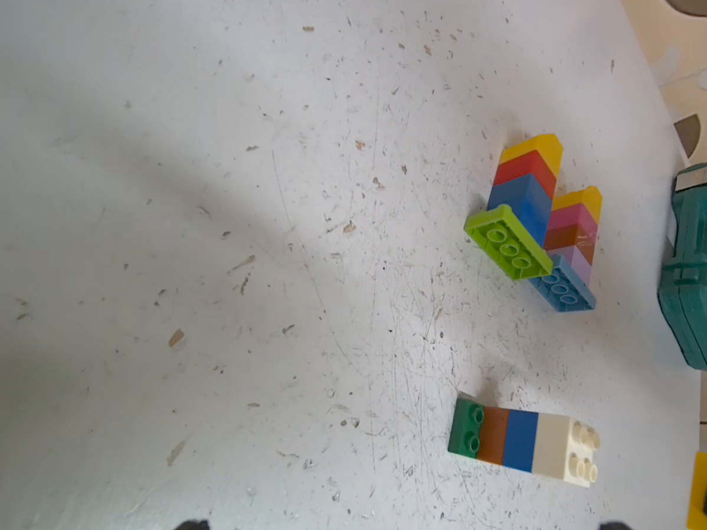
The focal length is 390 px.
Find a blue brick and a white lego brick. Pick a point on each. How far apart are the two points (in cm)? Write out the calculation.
Blue brick: at (521, 419), depth ≈ 22.8 cm
White lego brick: at (565, 439), depth ≈ 20.7 cm
Offset in the image plane ≈ 1.8 cm
Depth offset = 22.8 - 20.7 = 2.1 cm
Distance = √(offset in the image plane² + depth offset²) = √(1.8² + 2.1²) = 2.8 cm
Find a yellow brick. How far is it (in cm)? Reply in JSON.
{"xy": [545, 144], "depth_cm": 28.2}
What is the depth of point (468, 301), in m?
0.262
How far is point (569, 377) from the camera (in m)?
0.349
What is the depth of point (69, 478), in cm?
12.5
